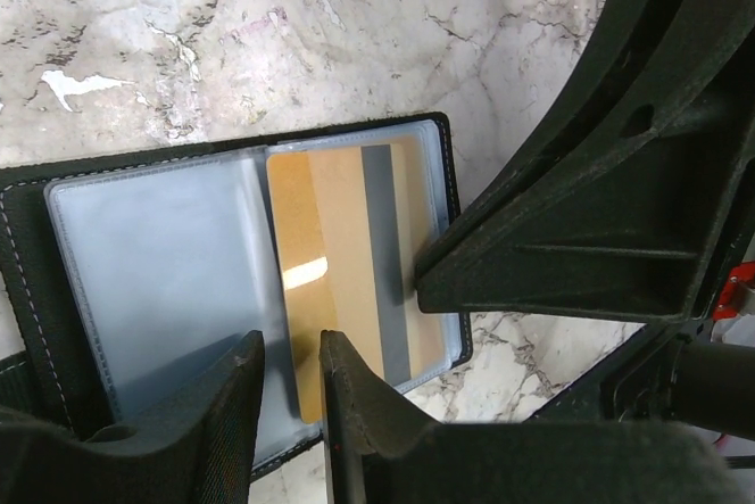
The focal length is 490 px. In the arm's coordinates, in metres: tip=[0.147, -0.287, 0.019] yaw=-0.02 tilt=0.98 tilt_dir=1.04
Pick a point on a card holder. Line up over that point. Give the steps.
Card holder: at (74, 406)
Spot straight below the gripper: (284, 338)
Gap right in the picture ≈ -0.060 m
Gap up in the picture ≈ -0.010 m
Picture right, in the arm's axes = (cos(yaw), sin(yaw)) = (cos(-0.02), sin(-0.02)) = (1.000, -0.020)
Picture up, in the arm's axes = (-sin(yaw), cos(yaw)) = (0.020, 1.000)
Move = gap right × picture right + gap up × picture up = -0.060 × (1.000, -0.020) + (-0.010) × (0.020, 1.000) = (-0.060, -0.009) m
Goal = tip + move = (0.147, -0.287) + (-0.060, -0.009) = (0.087, -0.296) m
Length of the move = √((-0.060)² + (-0.009)²) = 0.061 m
Already lined up (within 0.02 m)? 0.061 ≥ 0.02, so no
